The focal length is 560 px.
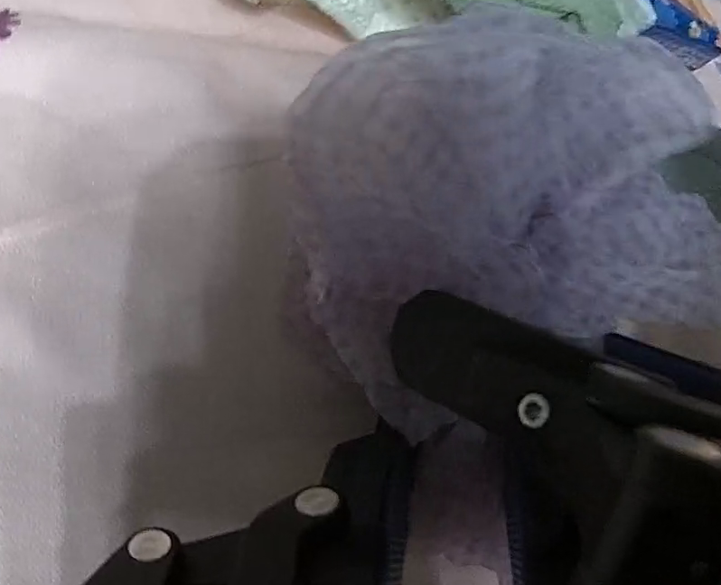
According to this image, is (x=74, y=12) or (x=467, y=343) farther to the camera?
(x=74, y=12)

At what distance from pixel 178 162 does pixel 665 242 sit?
0.369 ft

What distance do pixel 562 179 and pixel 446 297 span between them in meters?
0.03

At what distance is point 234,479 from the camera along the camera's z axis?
11.1cm

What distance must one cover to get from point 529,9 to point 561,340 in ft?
0.28

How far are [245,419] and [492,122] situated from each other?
0.08 m

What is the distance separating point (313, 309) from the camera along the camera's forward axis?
117 millimetres

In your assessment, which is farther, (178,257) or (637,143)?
(178,257)

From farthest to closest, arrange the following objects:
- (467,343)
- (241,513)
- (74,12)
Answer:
(74,12) > (241,513) > (467,343)

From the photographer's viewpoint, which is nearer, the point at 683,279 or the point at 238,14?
the point at 683,279

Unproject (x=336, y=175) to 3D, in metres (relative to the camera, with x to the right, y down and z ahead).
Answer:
(-0.005, -0.021, 0.099)

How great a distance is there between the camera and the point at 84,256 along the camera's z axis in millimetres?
115

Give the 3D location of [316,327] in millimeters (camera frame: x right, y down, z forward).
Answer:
(-10, 8, 126)

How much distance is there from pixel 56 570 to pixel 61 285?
0.06 meters

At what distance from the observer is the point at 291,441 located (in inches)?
4.61

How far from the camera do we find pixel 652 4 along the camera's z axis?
6.00 inches

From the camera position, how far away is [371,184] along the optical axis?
3.81 inches

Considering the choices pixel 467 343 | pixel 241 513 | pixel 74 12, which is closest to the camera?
pixel 467 343

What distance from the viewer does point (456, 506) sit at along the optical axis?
0.11 meters

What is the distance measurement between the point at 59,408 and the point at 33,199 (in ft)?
0.16

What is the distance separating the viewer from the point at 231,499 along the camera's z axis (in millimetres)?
110

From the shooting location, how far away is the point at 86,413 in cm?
10.6

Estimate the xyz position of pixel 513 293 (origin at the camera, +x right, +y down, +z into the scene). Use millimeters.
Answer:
(28, 0, 99)
